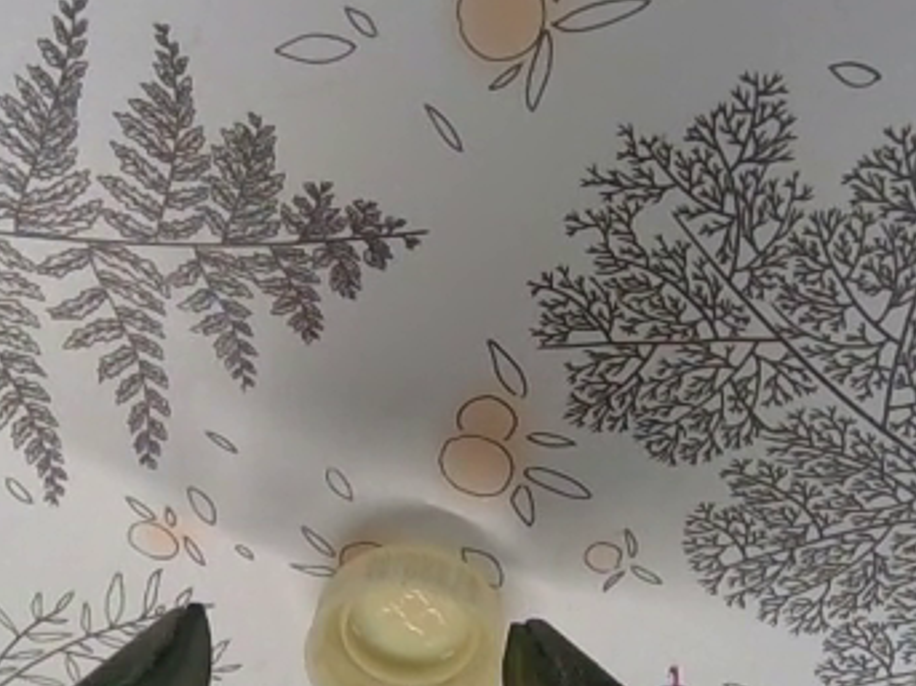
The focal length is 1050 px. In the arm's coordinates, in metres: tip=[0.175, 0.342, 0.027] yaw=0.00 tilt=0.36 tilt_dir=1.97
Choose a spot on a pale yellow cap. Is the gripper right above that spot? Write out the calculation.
Pale yellow cap: pixel (409, 641)
Spot straight below the gripper: (366, 582)
Gap right in the picture ≈ 0.008 m
Gap up in the picture ≈ -0.008 m
Picture right, in the arm's axes = (cos(yaw), sin(yaw)) = (cos(0.00), sin(0.00)) = (1.000, 0.000)
Picture up, in the arm's axes = (-sin(yaw), cos(yaw)) = (0.000, 1.000)
Move = gap right × picture right + gap up × picture up = 0.008 × (1.000, 0.000) + (-0.008) × (0.000, 1.000) = (0.008, -0.008) m
New position = tip + move = (0.175, 0.342) + (0.008, -0.008) = (0.183, 0.334) m
Length of the move = √(0.008² + (-0.008)²) = 0.011 m
Lined up (within 0.02 m)? 0.011 < 0.02, so yes
